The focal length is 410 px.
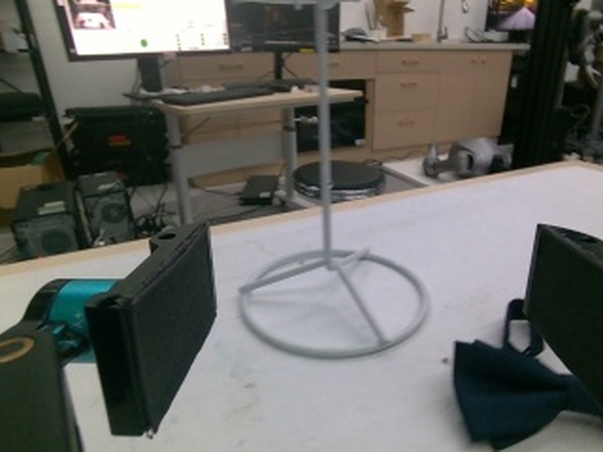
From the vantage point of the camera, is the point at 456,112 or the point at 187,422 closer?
the point at 187,422

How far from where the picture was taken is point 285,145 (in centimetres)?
207.6

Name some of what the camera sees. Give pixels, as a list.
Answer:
- bow tie (505,396)

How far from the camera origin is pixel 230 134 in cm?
267.8

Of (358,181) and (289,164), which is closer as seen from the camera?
(358,181)

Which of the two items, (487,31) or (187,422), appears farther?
(487,31)

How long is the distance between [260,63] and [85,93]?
1196 mm

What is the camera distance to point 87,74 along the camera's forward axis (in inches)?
107.31

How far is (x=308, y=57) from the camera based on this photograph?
8.432 ft

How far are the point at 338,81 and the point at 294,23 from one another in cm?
96.3

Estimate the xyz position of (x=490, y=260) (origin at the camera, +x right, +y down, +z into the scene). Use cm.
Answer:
(16.7, 3.1, 34.9)

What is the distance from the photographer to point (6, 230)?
2119mm

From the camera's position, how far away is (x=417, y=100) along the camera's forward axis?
3.048 metres

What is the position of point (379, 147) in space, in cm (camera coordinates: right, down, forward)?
(59.9, -59.5, 307.9)

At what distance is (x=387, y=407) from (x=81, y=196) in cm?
159.5

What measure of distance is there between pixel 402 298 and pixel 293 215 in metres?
0.245

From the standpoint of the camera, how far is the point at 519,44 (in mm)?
3175

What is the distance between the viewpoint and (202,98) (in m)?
1.434
